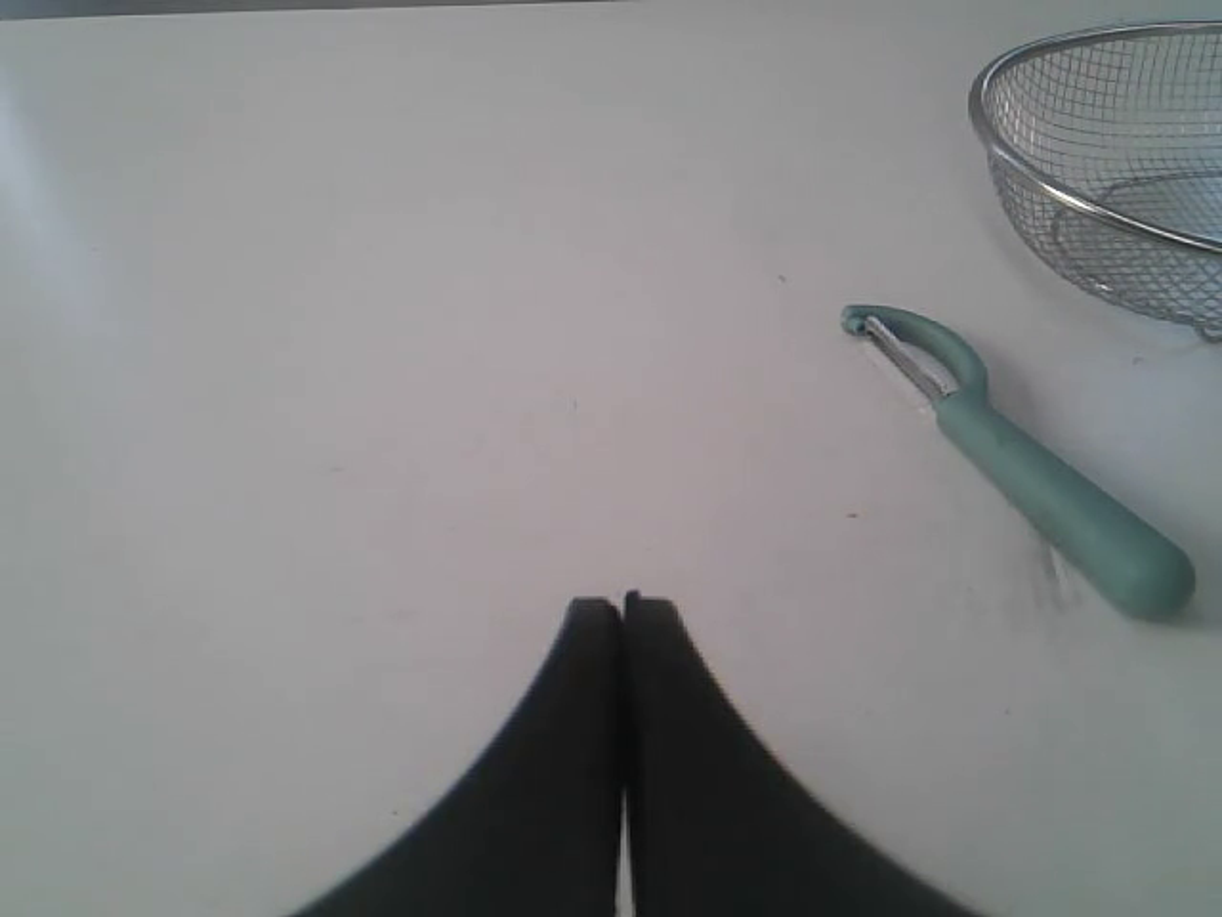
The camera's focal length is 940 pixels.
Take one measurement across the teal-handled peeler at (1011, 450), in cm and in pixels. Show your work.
Actual size ≈ 16.2 cm
Opposite edges: (859, 303), (1180, 612)
Size in the image = √((1180 − 859)² + (612 − 303)²) = 446 px
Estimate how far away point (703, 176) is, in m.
0.469
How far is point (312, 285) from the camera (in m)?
0.393
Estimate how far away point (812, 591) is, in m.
0.277
